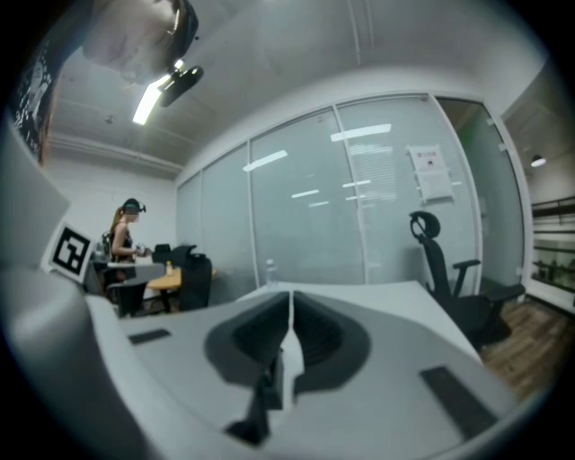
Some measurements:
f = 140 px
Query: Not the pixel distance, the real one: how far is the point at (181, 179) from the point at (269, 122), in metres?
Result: approximately 2.334 m
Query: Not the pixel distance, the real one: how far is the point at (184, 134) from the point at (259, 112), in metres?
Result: approximately 2.136 m
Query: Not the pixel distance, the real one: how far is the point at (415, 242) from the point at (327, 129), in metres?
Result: approximately 1.259 m
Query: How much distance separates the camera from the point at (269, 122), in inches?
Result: approximately 56.3 in
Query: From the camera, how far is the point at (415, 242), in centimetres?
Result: approximately 81.7 cm
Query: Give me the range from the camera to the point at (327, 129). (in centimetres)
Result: approximately 112.1 cm
